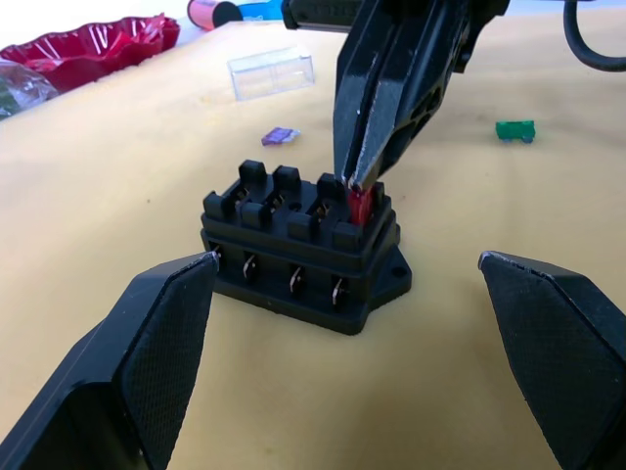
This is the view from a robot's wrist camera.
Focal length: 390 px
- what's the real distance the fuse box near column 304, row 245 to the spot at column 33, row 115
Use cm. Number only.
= 39.1
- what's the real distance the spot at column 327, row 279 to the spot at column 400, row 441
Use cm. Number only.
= 5.1
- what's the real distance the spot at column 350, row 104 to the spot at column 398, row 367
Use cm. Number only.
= 7.9
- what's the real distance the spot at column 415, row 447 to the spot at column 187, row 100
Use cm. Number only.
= 32.0
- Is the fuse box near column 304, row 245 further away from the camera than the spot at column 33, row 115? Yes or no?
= No.
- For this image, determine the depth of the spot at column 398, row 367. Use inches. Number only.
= 4.4
